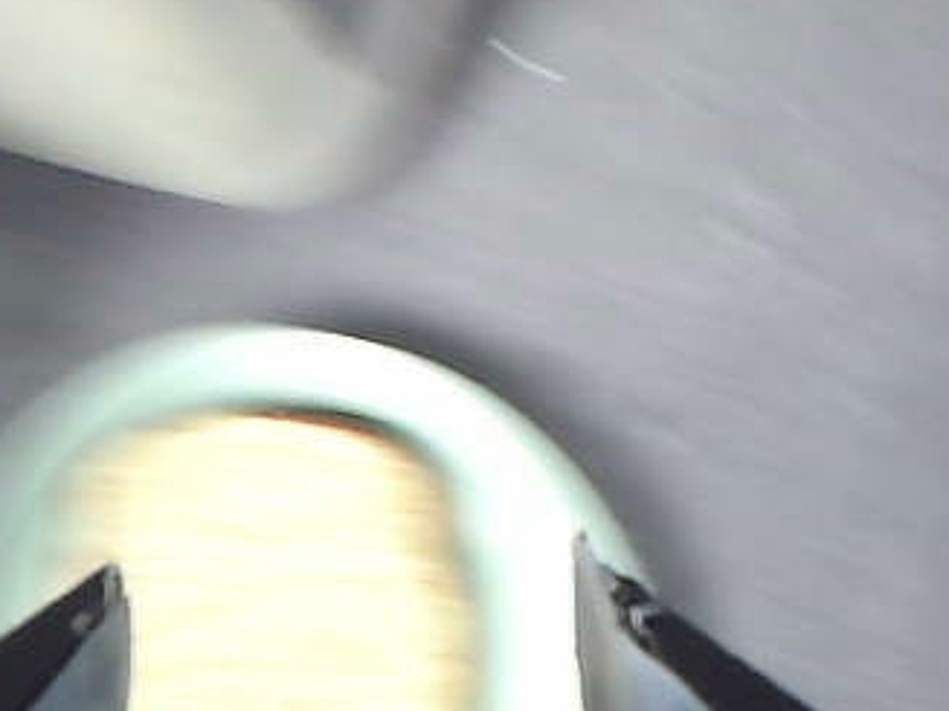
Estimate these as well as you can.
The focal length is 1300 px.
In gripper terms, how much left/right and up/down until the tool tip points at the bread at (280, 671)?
0.8 inches left / 5.1 inches down
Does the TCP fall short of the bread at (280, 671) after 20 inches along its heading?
no
